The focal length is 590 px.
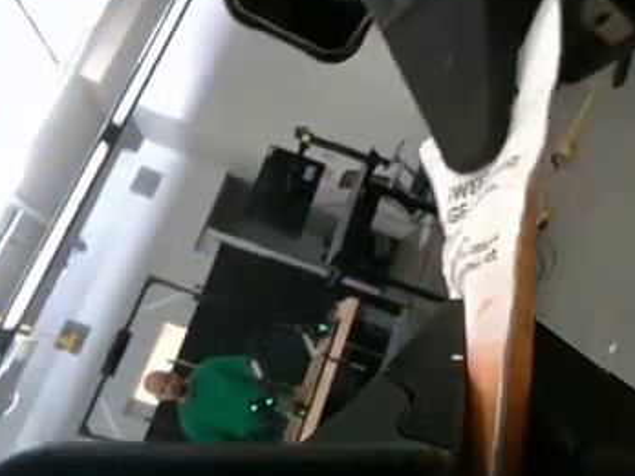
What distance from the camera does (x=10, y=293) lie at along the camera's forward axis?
3814mm

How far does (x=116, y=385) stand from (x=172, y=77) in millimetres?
1879

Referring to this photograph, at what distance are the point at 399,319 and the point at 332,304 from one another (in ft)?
1.38

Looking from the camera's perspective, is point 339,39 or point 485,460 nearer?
point 485,460

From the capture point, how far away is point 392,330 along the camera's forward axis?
320.7cm

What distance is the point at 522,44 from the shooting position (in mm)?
106

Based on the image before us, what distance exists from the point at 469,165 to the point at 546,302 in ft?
8.53

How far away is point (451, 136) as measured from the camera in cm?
10.6

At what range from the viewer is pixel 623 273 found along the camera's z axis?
6.379ft

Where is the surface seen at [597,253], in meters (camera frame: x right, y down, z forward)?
(1.094, 0.063, 2.176)

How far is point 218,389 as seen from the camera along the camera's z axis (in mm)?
3151

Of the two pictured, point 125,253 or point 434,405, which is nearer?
point 434,405

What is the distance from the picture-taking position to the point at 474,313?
8.2 centimetres

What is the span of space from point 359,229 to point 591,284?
4.841ft

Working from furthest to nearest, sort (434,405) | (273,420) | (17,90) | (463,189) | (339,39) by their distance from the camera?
(17,90)
(273,420)
(339,39)
(463,189)
(434,405)

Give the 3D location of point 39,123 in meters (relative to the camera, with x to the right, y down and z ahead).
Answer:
(-1.597, -0.675, 3.777)

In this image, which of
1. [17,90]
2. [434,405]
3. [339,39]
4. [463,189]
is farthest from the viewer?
[17,90]

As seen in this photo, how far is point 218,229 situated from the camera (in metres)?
3.75

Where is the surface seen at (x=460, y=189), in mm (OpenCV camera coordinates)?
(26, -9, 104)

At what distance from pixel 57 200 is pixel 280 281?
1.46m

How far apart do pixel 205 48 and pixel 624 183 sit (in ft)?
9.05

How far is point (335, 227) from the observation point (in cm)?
345.0
